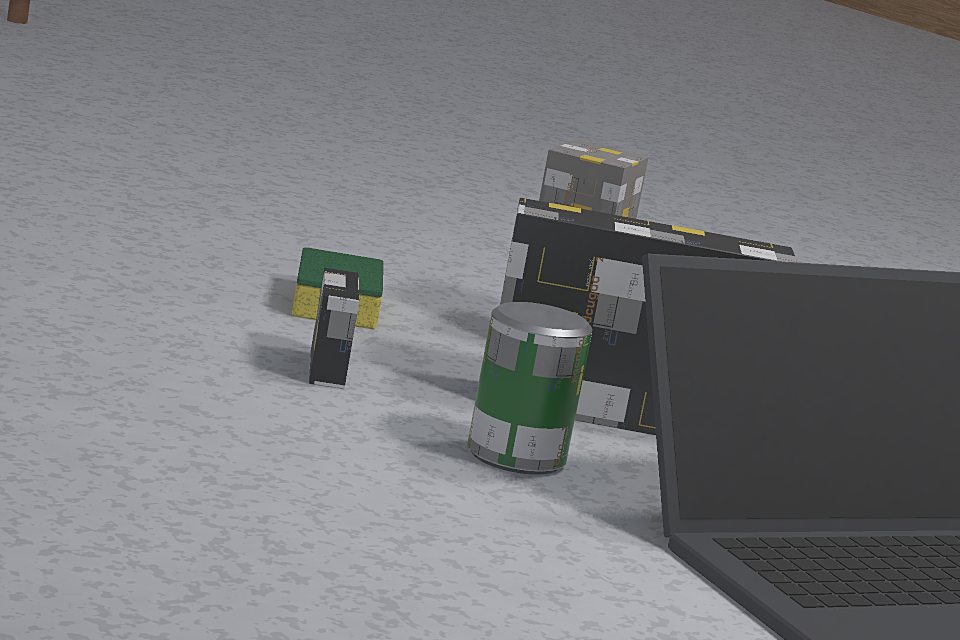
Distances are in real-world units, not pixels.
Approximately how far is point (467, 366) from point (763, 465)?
1.203 ft

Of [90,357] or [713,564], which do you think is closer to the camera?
[713,564]

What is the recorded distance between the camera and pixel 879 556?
1.530 metres

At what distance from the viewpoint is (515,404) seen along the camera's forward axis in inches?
62.56

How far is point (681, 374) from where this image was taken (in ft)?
5.029

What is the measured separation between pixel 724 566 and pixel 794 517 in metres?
0.113

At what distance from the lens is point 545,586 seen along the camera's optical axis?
1.402 m

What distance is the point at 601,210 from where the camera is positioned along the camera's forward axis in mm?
1863

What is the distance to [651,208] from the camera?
2.618 meters

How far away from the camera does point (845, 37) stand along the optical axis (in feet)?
15.637

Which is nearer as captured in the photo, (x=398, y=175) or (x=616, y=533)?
(x=616, y=533)

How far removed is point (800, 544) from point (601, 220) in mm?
340

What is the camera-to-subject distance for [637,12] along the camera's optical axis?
4528 millimetres

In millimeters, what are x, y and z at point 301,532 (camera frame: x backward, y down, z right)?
(-1417, 135, -113)

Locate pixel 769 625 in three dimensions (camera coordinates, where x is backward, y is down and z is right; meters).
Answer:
(-1.398, 0.192, 0.182)

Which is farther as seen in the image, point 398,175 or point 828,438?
point 398,175

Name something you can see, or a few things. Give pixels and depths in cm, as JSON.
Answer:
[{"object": "can", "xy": [529, 387], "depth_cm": 158.4}]

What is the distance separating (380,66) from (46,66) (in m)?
0.619
